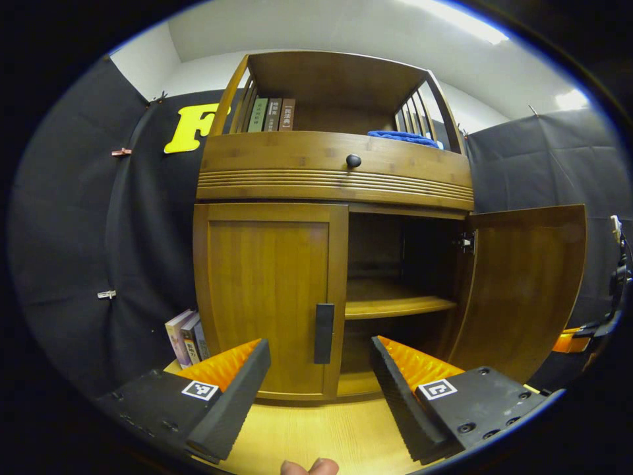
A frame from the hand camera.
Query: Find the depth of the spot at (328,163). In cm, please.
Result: 35.9 cm
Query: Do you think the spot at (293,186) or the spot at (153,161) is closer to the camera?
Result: the spot at (293,186)
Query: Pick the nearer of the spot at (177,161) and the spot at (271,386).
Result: the spot at (271,386)
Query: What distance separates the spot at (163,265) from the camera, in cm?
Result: 72.4 cm
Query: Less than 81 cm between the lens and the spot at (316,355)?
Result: yes
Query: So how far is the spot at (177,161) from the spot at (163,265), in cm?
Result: 51.2 cm
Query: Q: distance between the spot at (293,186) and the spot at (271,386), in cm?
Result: 50.8 cm
